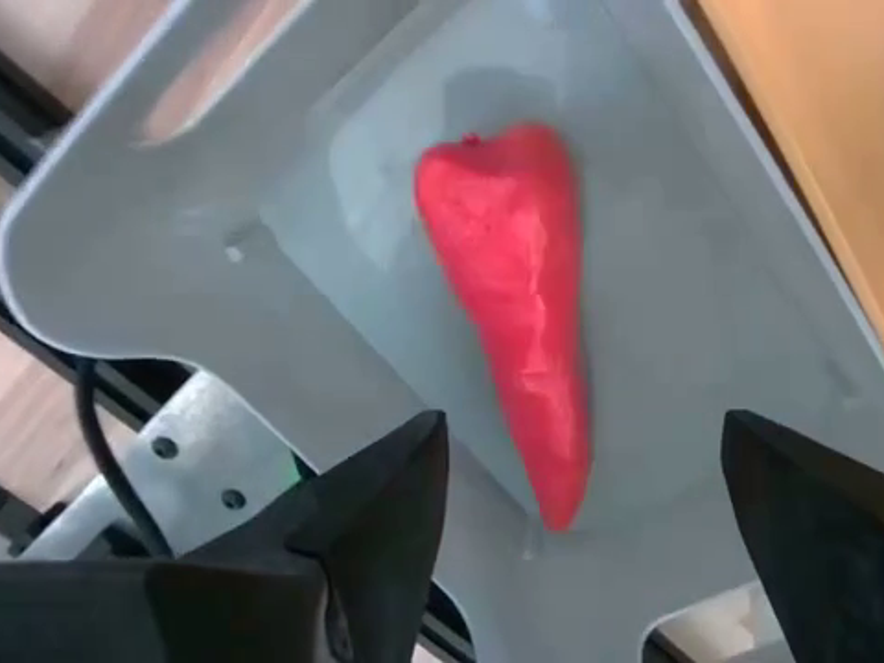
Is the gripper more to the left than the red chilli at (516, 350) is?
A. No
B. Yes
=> A
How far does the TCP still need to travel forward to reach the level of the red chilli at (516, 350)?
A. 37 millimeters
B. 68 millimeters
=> B
